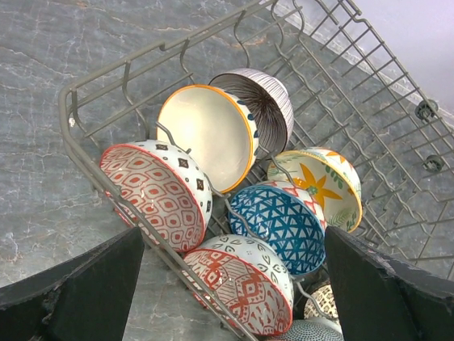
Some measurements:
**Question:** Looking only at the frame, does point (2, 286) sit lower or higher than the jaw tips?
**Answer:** lower

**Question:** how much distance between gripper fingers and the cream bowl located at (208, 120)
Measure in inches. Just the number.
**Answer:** 7.8

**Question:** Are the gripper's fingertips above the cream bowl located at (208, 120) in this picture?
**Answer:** no

